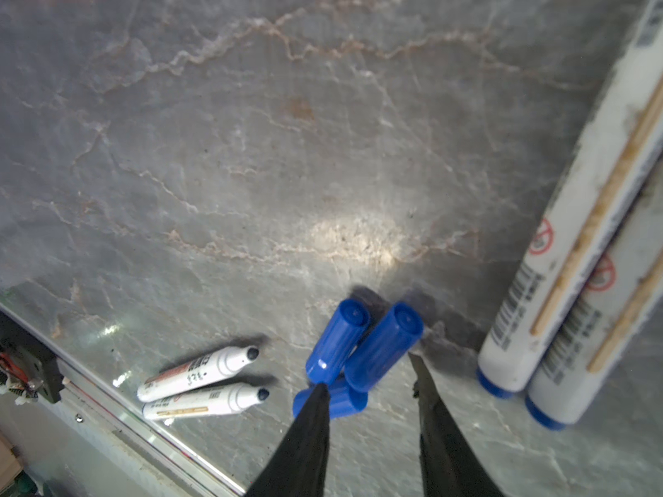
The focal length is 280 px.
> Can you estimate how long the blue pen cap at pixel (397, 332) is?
Around 3.6 cm.
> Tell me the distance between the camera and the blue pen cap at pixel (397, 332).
Around 9.1 cm.
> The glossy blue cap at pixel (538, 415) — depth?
Around 8.1 cm.
